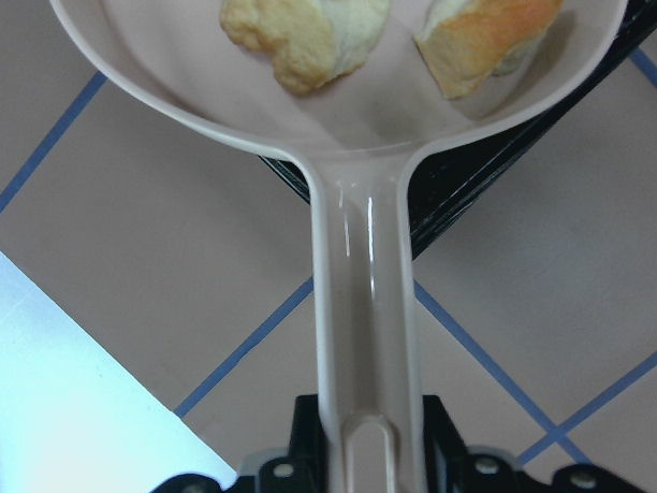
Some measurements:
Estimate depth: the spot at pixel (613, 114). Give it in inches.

Around 14.5 inches.

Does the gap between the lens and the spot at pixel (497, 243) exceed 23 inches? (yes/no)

No.

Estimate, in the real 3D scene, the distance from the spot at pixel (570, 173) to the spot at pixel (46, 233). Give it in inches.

Around 16.9 inches.

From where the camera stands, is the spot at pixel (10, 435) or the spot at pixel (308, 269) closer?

The spot at pixel (308, 269).

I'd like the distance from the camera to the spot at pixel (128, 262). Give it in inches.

Around 16.6 inches.

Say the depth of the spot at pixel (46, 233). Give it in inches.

Around 16.8 inches.

